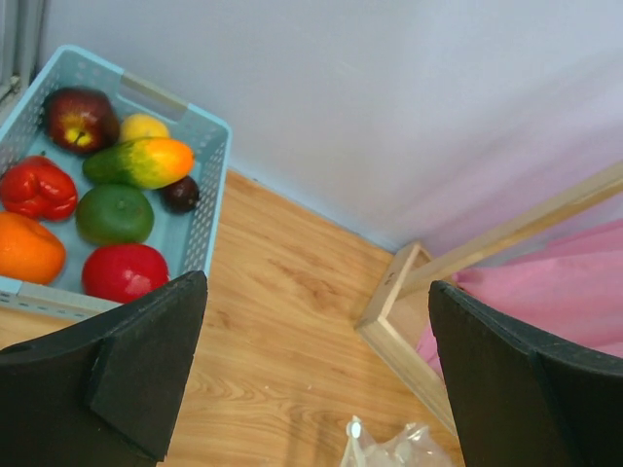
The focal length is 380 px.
fingertips to the dark purple fruit near <180, 195> (meters): 0.368
lens-to-blue basket near <185, 237> distance (meters): 0.477
the red apple near <81, 122> forward offset from the fingertips along the tool axis (meters): 0.274
the blue basket near <185, 237> left/right of gripper: left
